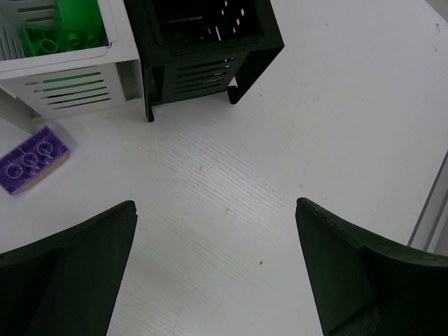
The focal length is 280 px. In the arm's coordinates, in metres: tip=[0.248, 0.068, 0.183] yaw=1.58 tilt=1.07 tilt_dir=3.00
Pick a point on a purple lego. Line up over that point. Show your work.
Purple lego: at (31, 161)
Spot straight below the gripper: (182, 213)
Gap right in the picture ≈ -0.145 m
Gap up in the picture ≈ 0.049 m
Picture right, in the arm's axes = (cos(yaw), sin(yaw)) = (cos(1.58), sin(1.58)) = (-0.009, 1.000)
Picture up, in the arm's axes = (-sin(yaw), cos(yaw)) = (-1.000, -0.009)
Move = gap right · picture right + gap up · picture up = -0.145 · (-0.009, 1.000) + 0.049 · (-1.000, -0.009) = (-0.048, -0.145) m
New position = tip + move = (0.248, 0.068) + (-0.048, -0.145) = (0.200, -0.077) m
Distance to move = √((-0.048)² + (-0.145)²) = 0.153 m
Lined up to begin with (within 0.02 m)? 0.153 ≥ 0.02, so no
